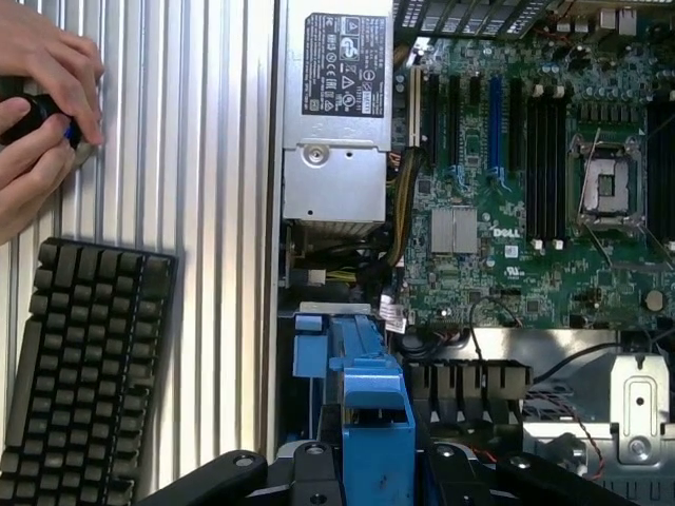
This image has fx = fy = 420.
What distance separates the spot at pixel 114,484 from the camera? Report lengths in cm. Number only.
37.4
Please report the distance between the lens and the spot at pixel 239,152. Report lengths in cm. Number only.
41.9
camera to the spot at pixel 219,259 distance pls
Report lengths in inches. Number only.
16.4
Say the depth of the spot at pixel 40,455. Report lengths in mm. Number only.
368
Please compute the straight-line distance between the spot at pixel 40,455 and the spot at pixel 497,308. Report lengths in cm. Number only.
44.0
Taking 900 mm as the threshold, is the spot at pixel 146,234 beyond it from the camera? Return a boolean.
false
